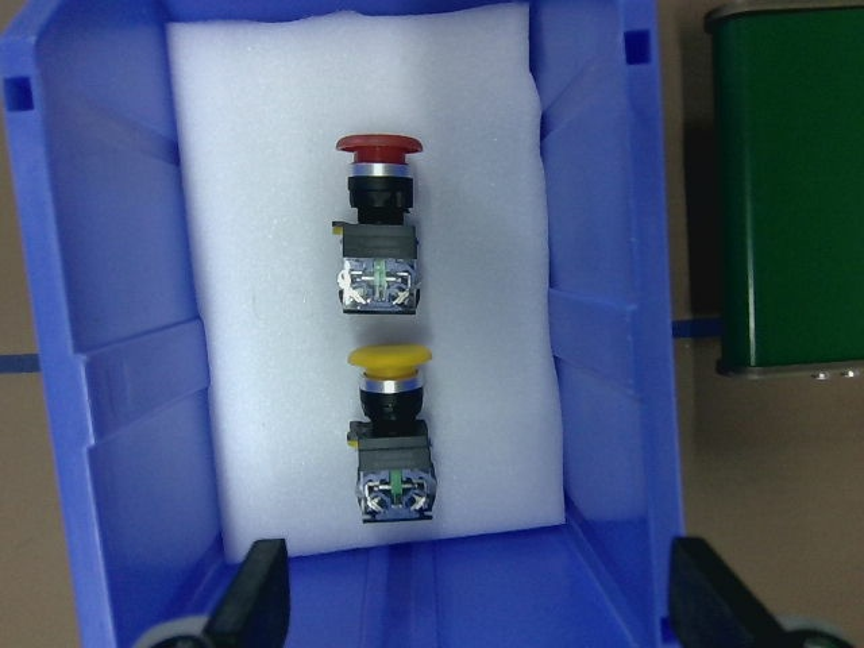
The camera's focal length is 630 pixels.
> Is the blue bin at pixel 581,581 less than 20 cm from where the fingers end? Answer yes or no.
Yes
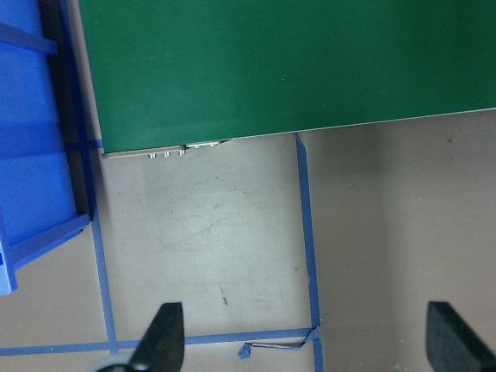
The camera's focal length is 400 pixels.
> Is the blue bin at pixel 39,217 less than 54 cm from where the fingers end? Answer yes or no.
Yes
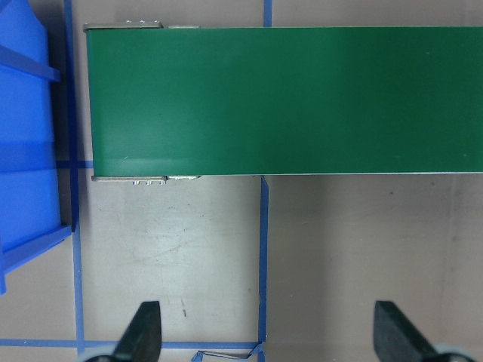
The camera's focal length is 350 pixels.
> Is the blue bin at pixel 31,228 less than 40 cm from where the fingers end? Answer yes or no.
Yes
